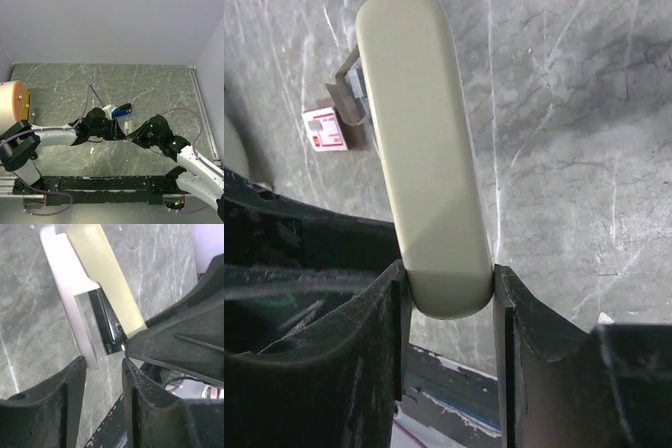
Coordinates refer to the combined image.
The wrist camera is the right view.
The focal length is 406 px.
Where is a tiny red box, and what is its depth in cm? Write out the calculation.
Location: (325, 127)
Opposite edges: (316, 109), (331, 151)
Apparent size = √((331 − 316)² + (151 − 109)²) = 45 px
Actual size ≈ 3.7 cm
Distance from the camera = focal length × actual size / apparent size = 406 × 3.7 / 45 = 33.4 cm
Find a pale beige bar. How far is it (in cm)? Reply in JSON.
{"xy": [428, 168], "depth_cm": 12.4}
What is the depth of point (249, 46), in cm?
43.7
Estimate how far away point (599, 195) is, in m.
0.20
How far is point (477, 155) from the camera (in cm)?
25.0
